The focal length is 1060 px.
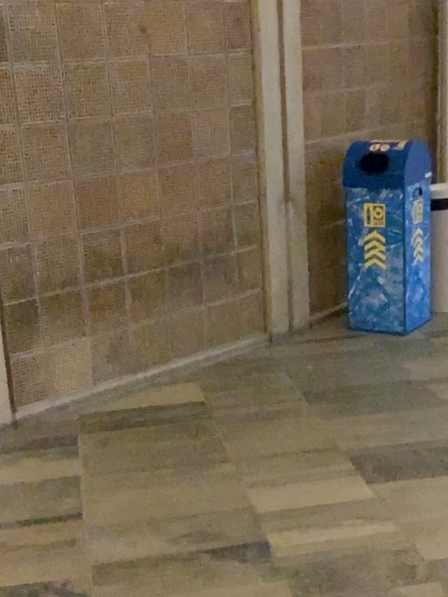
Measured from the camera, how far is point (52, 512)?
12.6 ft

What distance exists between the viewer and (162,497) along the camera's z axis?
12.8 ft

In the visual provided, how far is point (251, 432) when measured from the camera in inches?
176

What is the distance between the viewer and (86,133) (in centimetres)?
490

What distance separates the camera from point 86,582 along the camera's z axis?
331cm

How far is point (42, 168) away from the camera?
4761 millimetres

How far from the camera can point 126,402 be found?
4.89 meters

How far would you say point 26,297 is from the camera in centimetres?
478
